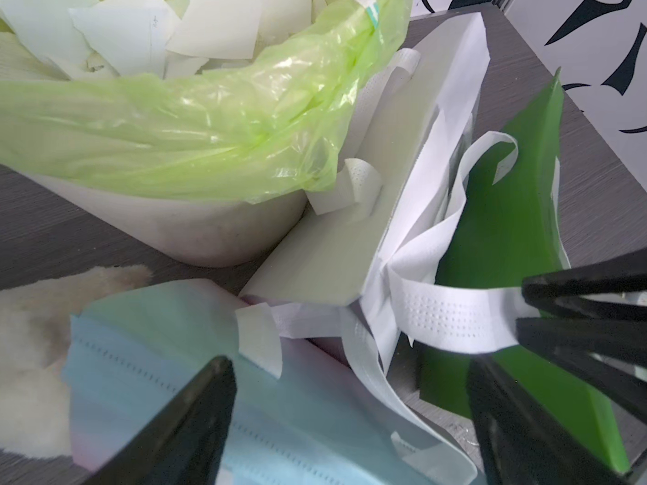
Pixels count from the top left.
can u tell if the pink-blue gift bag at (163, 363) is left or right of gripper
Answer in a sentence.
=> The side of the gripper that the pink-blue gift bag at (163, 363) is on is the left.
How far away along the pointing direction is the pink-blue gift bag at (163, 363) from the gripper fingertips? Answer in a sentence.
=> The forward offset of the pink-blue gift bag at (163, 363) from the gripper's fingertips along the approach axis is 1.8 cm.
